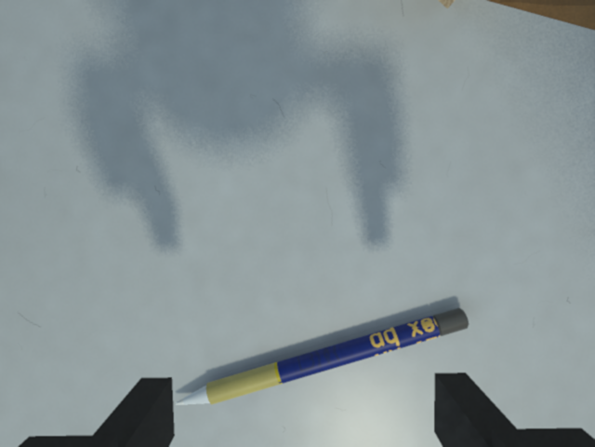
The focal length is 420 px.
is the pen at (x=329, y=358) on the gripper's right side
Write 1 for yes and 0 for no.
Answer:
1
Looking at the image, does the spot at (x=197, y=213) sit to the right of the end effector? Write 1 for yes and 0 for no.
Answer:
0
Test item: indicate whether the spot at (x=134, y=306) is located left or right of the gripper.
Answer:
Left
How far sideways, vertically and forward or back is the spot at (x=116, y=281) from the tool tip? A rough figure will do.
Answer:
Left by 0.09 metres, up by 0.02 metres, forward by 0.07 metres
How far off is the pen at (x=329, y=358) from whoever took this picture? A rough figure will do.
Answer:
0.19 metres
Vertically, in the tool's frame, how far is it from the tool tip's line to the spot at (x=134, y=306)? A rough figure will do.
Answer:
Up by 0.01 metres
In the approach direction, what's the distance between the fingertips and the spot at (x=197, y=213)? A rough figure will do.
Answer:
0.07 metres
